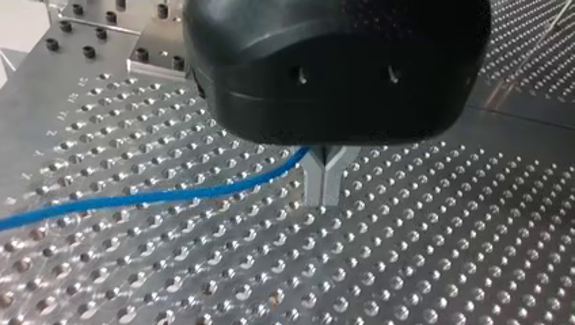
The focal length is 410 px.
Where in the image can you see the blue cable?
(168, 197)

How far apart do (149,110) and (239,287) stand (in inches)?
6.39

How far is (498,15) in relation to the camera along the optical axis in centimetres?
62.7

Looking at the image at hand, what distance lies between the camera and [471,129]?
0.411m

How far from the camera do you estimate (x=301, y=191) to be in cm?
30.5

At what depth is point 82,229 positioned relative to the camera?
245mm

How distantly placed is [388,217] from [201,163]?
0.144 m

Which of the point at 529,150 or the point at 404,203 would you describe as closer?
the point at 404,203

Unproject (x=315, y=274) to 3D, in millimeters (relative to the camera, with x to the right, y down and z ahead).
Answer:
(15, 63, 262)

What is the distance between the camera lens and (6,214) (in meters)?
0.240

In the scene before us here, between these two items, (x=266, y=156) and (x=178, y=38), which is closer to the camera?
(x=266, y=156)

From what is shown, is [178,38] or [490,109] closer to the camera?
[178,38]

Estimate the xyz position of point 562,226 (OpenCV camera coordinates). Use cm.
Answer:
(22.7, 4.3, 34.7)

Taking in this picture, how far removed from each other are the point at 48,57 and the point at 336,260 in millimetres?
281

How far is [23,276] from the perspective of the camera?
22.0 centimetres

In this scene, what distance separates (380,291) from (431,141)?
174 mm

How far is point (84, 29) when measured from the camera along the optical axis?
370 mm

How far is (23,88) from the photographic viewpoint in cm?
30.7
